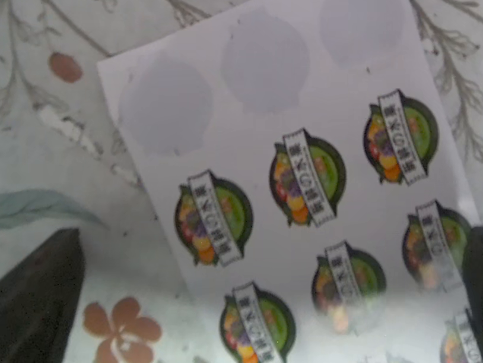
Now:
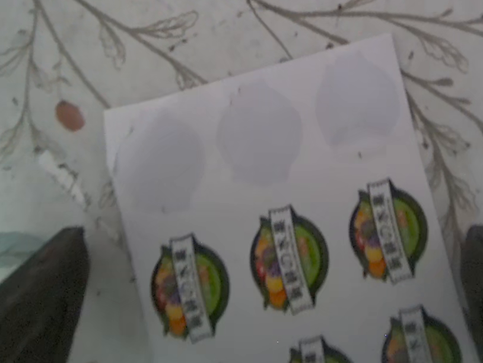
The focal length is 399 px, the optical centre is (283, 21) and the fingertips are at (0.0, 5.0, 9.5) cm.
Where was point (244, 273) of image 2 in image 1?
[265, 198]
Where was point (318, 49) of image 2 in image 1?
out of view
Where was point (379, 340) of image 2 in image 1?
[398, 235]
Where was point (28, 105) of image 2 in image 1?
[17, 61]
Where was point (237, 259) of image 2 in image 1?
[256, 186]
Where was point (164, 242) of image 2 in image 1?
[181, 182]
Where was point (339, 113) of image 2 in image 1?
[345, 32]
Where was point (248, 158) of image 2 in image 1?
[257, 89]
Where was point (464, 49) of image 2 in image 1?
out of view
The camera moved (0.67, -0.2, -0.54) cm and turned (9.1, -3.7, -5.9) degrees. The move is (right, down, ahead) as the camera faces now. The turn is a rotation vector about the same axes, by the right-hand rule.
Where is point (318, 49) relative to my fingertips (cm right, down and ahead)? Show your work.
In image 1: out of view, so can't triangulate
Depth by eye ≈ 9.5 cm
Right of the camera = (x − centre x) × depth ÷ focal length = (318 − 283) × 9.5 ÷ 399 = 0.8 cm
Down from the camera = (y − centre y) × depth ÷ focal length = (49 − 21) × 9.5 ÷ 399 = 0.7 cm
From the fingertips = (right, down, depth) − fingertips = (0.8, 0.7, 9.5) − (0.0, 5.0, 9.5) = (0.8, -4.3, 0.0) cm
Would closing now pinch that exact spot? no
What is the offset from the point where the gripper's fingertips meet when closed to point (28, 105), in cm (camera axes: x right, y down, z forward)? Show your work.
In image 1: (17, 61)
Lens distortion: small, but non-square pixels can throw off triangulation
Depth by eye ≈ 9.6 cm
Right of the camera = (x − centre x) × depth ÷ focal length = (28 − 283) × 9.6 ÷ 399 = -6.1 cm
Down from the camera = (y − centre y) × depth ÷ focal length = (105 − 21) × 9.6 ÷ 399 = 2.0 cm
From the fingertips = (right, down, depth) − fingertips = (-6.1, 2.0, 9.6) − (0.0, 5.0, 9.5) = (-6.1, -3.0, 0.1) cm
Would closing now pinch that exact spot? no
